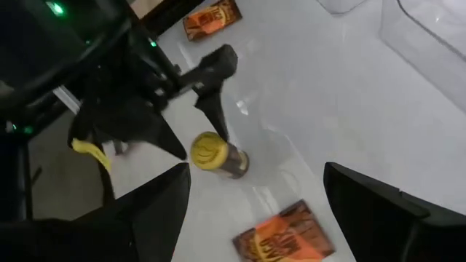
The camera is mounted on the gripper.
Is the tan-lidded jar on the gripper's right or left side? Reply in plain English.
Left, judging by the image.
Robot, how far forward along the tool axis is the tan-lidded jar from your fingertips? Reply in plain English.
Looks like 168 mm.
